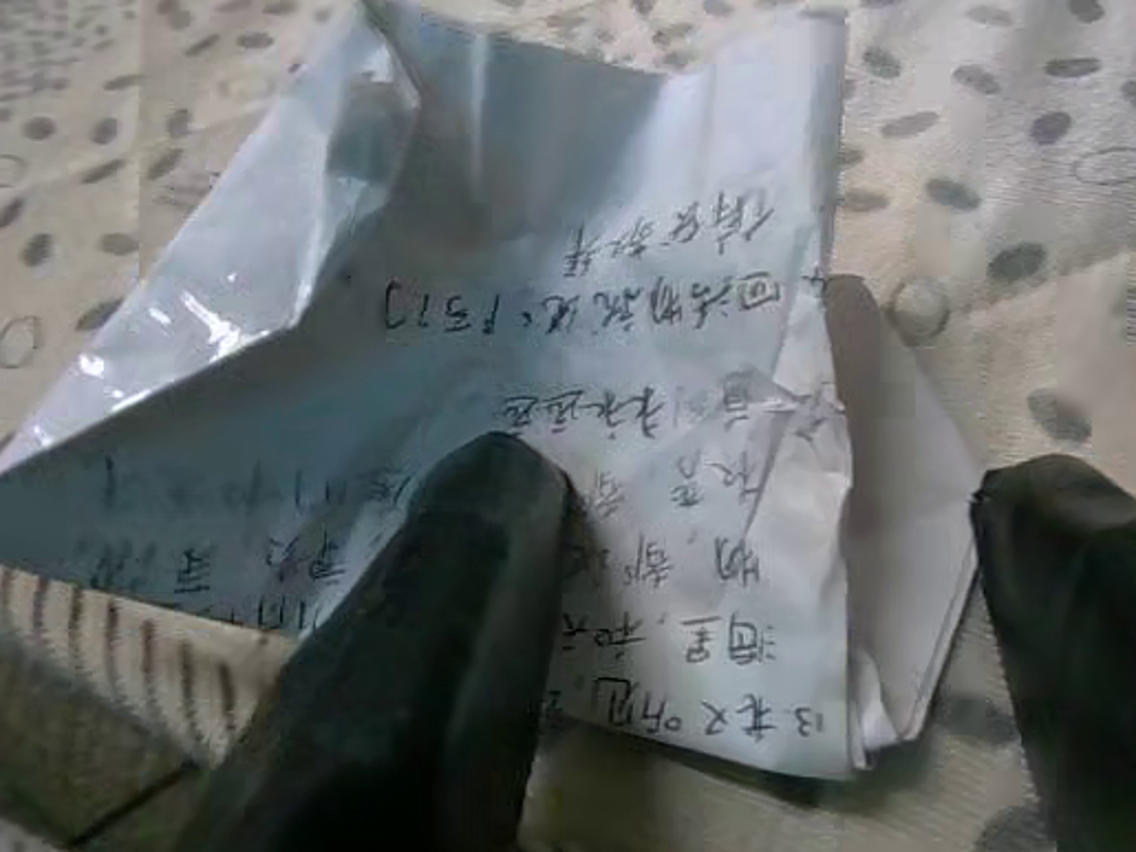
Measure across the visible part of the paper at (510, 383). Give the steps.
Real size: about 7.0 cm
Edges: (75, 365), (834, 398)
Apparent size = sqrt((834 - 75)^2 + (398 - 365)^2) = 760 px
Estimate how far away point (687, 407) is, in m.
0.095
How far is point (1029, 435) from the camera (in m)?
0.101
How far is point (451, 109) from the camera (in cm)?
9.4
